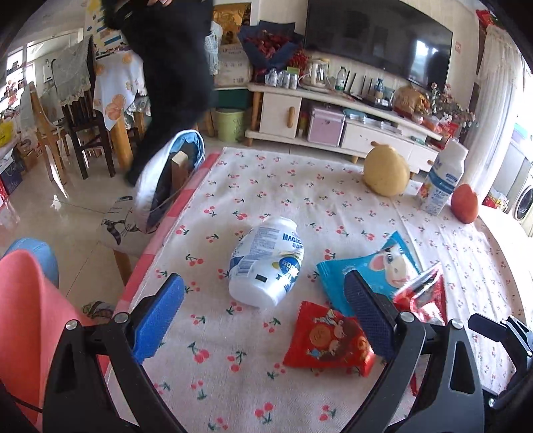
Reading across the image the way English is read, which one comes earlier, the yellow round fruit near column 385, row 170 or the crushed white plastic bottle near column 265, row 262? The crushed white plastic bottle
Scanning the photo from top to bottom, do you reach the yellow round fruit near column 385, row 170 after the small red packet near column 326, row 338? No
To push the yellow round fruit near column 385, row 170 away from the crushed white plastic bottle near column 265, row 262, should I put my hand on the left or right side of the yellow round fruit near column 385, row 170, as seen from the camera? Left
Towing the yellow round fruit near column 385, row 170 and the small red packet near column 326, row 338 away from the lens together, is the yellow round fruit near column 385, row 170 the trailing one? No
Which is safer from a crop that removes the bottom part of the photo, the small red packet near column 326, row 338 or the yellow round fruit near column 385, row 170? The yellow round fruit
